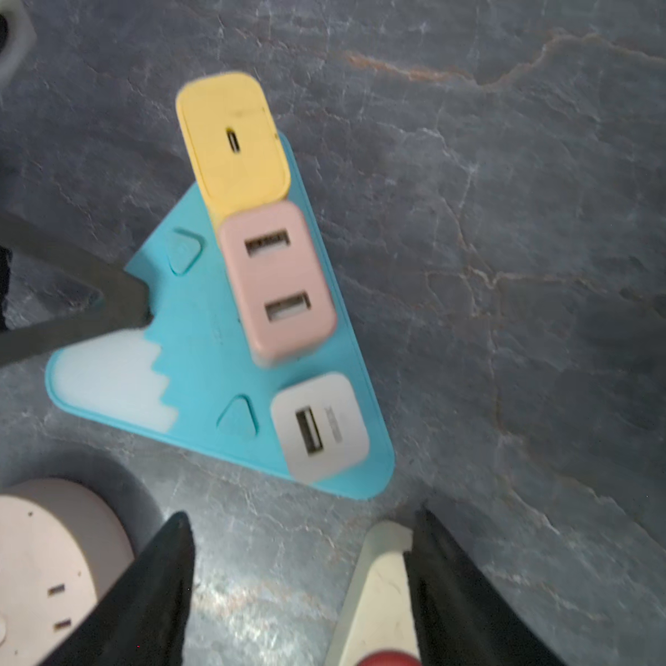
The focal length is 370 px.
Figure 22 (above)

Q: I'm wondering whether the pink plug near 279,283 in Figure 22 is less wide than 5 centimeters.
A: yep
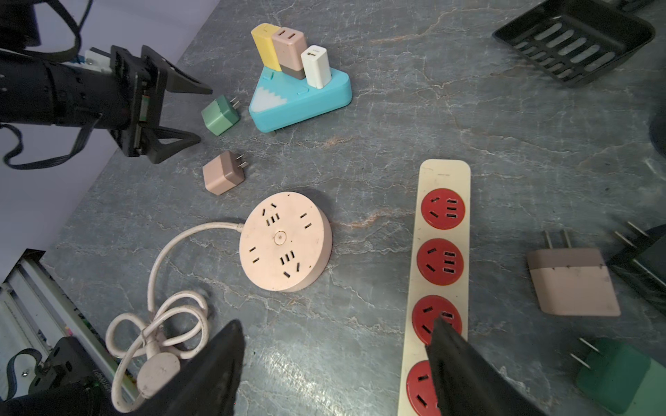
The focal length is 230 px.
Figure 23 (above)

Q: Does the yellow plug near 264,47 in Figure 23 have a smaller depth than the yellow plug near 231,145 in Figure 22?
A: nope
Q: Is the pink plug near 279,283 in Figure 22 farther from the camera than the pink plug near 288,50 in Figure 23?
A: nope
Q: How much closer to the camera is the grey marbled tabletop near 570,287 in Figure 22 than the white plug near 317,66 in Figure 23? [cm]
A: 10.2
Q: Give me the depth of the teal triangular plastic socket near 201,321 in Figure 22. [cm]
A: 13.9
